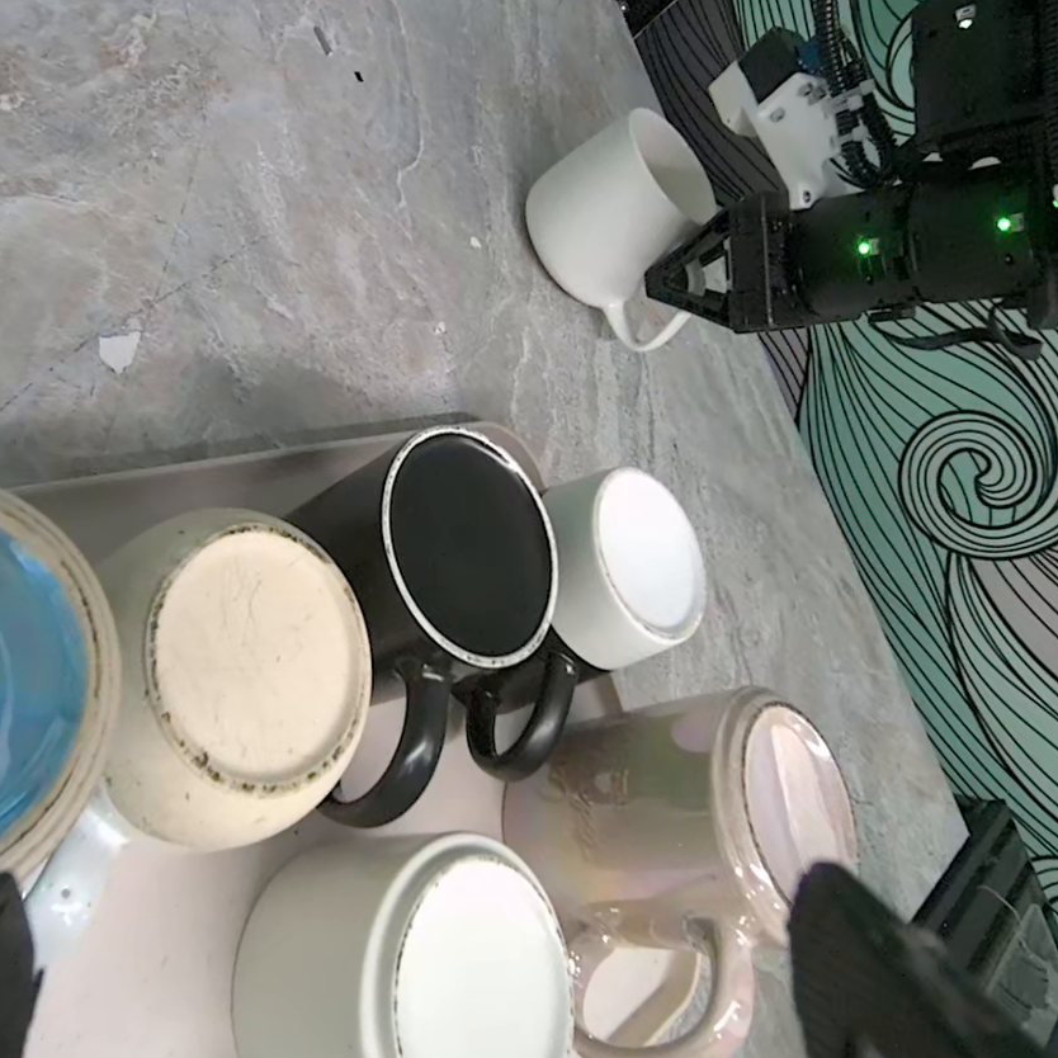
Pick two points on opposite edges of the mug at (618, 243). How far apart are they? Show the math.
Real span ≈ 11.8 cm
Edges: (569, 293), (699, 163)
Span in the image = √((699 − 569)² + (293 − 163)²) = 184 px
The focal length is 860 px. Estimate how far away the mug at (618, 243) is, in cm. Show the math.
Distance = focal length × real span / span in the image = 860 × 11.8 / 184 = 55.2 cm
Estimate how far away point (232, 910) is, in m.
0.294
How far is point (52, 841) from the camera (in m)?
0.170
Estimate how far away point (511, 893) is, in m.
0.268
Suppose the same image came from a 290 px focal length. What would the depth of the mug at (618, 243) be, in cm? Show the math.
Distance = focal length × real span / span in the image = 290 × 11.8 / 184 = 18.6 cm
